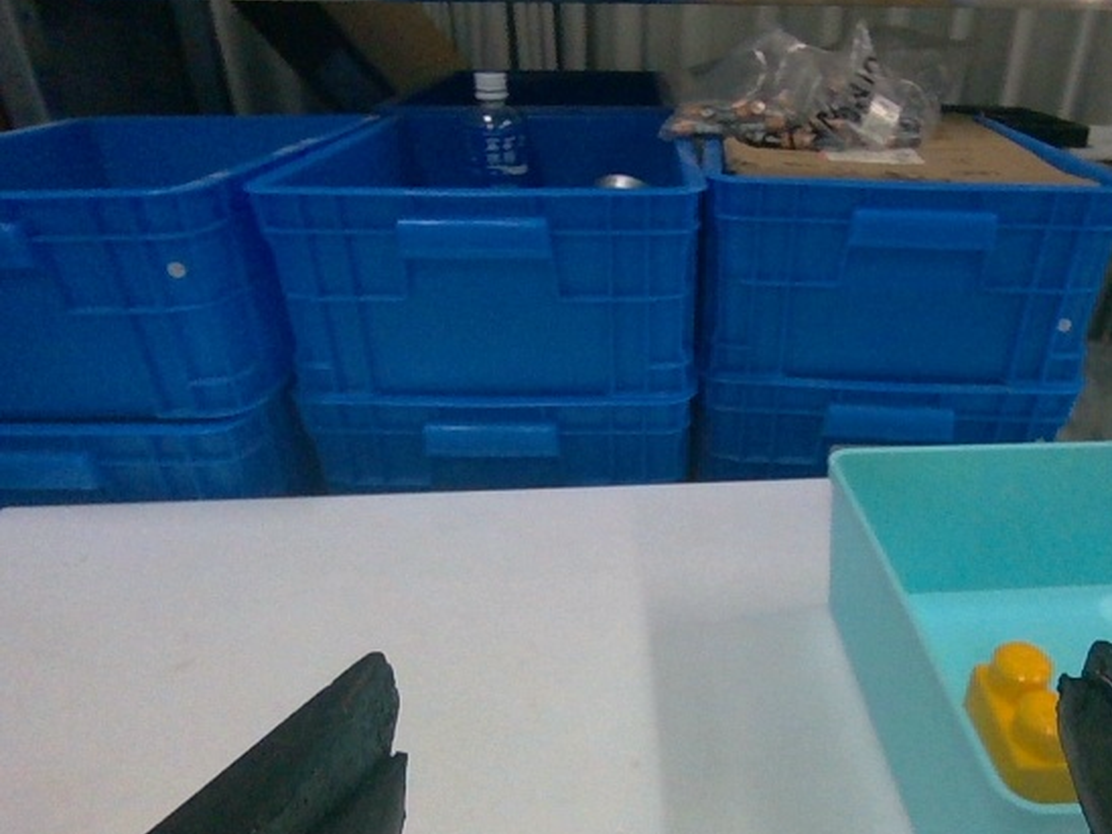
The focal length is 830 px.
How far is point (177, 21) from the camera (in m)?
1.043
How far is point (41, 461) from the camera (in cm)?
59.0
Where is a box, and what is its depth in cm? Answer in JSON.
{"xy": [1029, 571], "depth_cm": 50.1}
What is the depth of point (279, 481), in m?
0.638
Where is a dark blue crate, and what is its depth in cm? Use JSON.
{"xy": [841, 281], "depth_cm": 62.4}
